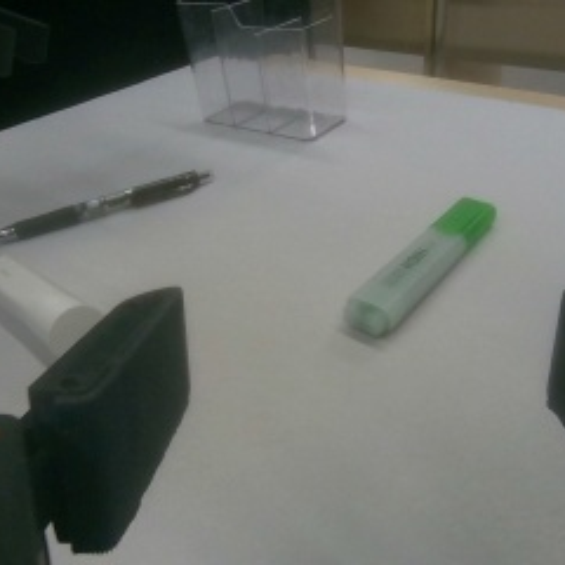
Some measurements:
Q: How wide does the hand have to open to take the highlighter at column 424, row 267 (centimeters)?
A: About 2.4 cm across.
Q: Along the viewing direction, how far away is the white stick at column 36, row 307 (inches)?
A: The white stick at column 36, row 307 sits about 9.3 in away.
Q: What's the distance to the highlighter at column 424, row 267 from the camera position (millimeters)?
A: About 250 mm.
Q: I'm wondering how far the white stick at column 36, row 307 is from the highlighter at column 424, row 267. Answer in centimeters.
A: My estimate is 18.4 cm.
